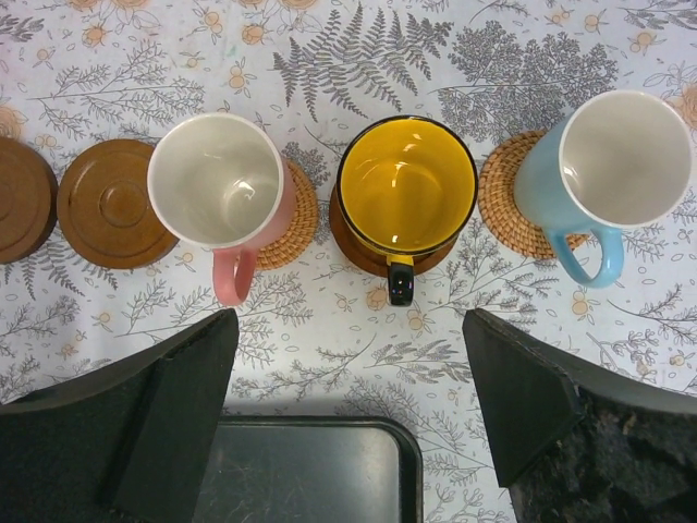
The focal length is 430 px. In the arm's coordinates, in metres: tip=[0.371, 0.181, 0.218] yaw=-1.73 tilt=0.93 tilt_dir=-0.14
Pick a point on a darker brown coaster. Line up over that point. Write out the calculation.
Darker brown coaster: pixel (364, 258)
Spot straight below the gripper: (359, 302)
Offset right in the image ≈ 0.004 m
Offset up in the image ≈ 0.036 m
Image right, in the arm's axes = (cos(yaw), sin(yaw)) = (cos(-1.73), sin(-1.73)) = (-0.159, -0.987)
Image up, in the arm's axes = (-sin(yaw), cos(yaw)) = (0.987, -0.159)
Move = offset right · image right + offset up · image up = 0.004 · (-0.159, -0.987) + 0.036 · (0.987, -0.159) = (0.035, -0.010) m
New position = tip + move = (0.371, 0.181) + (0.035, -0.010) = (0.406, 0.171) m
Length of the move = √(0.035² + (-0.010)²) = 0.036 m
Lined up before moving (within 0.02 m)? 0.036 ≥ 0.02, so no
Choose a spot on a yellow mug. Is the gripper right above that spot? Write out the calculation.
Yellow mug: pixel (407, 171)
Spot straight below the gripper: (359, 302)
Offset right in the image ≈ 0.040 m
Offset up in the image ≈ 0.107 m
Image right, in the arm's axes = (cos(yaw), sin(yaw)) = (cos(-1.73), sin(-1.73)) = (-0.159, -0.987)
Image up, in the arm's axes = (-sin(yaw), cos(yaw)) = (0.987, -0.159)
Move = offset right · image right + offset up · image up = 0.040 · (-0.159, -0.987) + 0.107 · (0.987, -0.159) = (0.099, -0.056) m
New position = tip + move = (0.371, 0.181) + (0.099, -0.056) = (0.470, 0.125) m
Length of the move = √(0.099² + (-0.056)²) = 0.114 m
Lined up (within 0.02 m)? 0.114 ≥ 0.02, so no
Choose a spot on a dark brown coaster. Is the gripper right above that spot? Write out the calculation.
Dark brown coaster: pixel (27, 179)
Spot straight below the gripper: (359, 302)
Offset right in the image ≈ -0.279 m
Offset up in the image ≈ 0.102 m
Image right, in the arm's axes = (cos(yaw), sin(yaw)) = (cos(-1.73), sin(-1.73)) = (-0.159, -0.987)
Image up, in the arm's axes = (-sin(yaw), cos(yaw)) = (0.987, -0.159)
Move = offset right · image right + offset up · image up = -0.279 · (-0.159, -0.987) + 0.102 · (0.987, -0.159) = (0.145, 0.259) m
New position = tip + move = (0.371, 0.181) + (0.145, 0.259) = (0.516, 0.440) m
Length of the move = √(0.145² + 0.259²) = 0.297 m
Lined up (within 0.02 m)? 0.297 ≥ 0.02, so no
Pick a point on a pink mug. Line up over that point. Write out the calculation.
Pink mug: pixel (221, 190)
Spot straight below the gripper: (359, 302)
Offset right in the image ≈ -0.110 m
Offset up in the image ≈ 0.090 m
Image right, in the arm's axes = (cos(yaw), sin(yaw)) = (cos(-1.73), sin(-1.73)) = (-0.159, -0.987)
Image up, in the arm's axes = (-sin(yaw), cos(yaw)) = (0.987, -0.159)
Move = offset right · image right + offset up · image up = -0.110 · (-0.159, -0.987) + 0.090 · (0.987, -0.159) = (0.106, 0.094) m
New position = tip + move = (0.371, 0.181) + (0.106, 0.094) = (0.477, 0.275) m
Length of the move = √(0.106² + 0.094²) = 0.142 m
Lined up before moving (within 0.02 m)? 0.142 ≥ 0.02, so no
